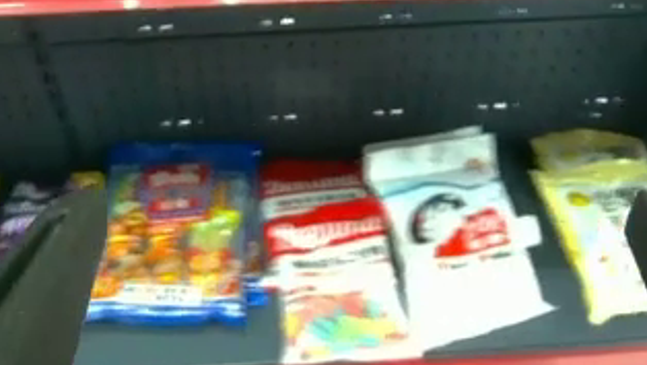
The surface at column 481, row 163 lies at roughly 0.717 m from the camera.
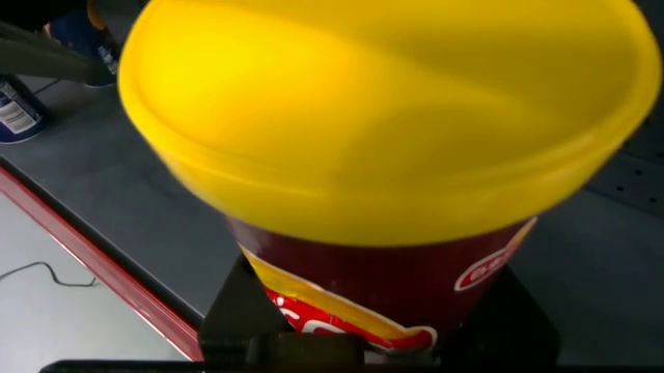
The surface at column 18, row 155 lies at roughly 0.378 m from the camera.
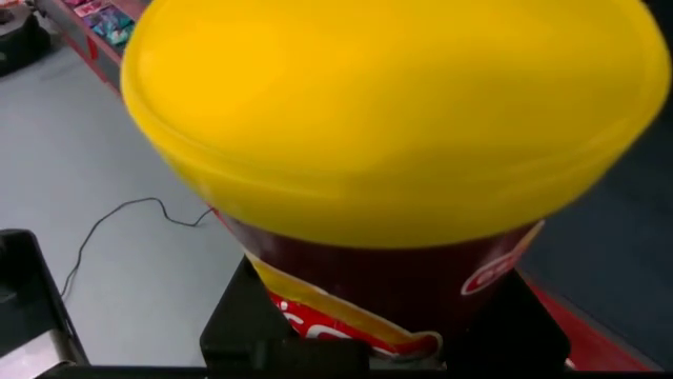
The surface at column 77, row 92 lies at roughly 1.886 m from the camera.
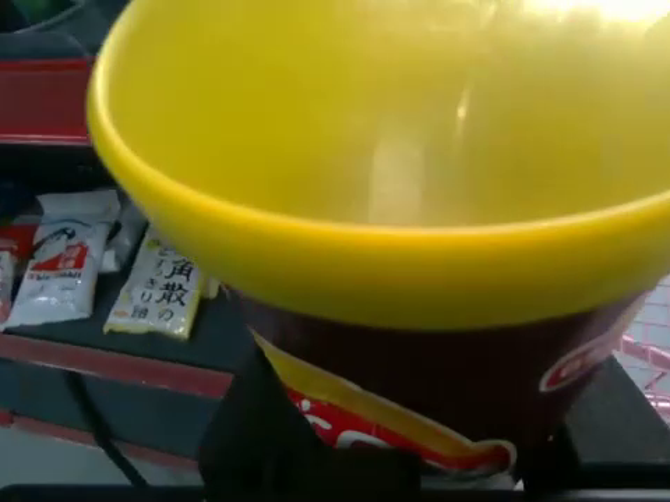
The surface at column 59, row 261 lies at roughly 0.707 m from the camera.
